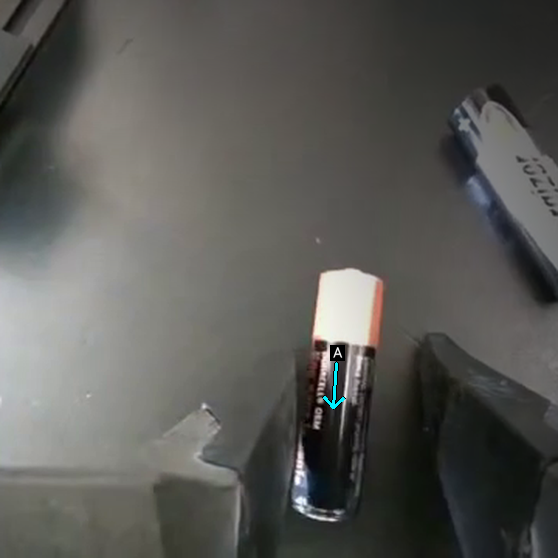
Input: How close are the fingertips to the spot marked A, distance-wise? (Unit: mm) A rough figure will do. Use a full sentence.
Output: Measured from the fingertips, the spot marked A is 18mm away.
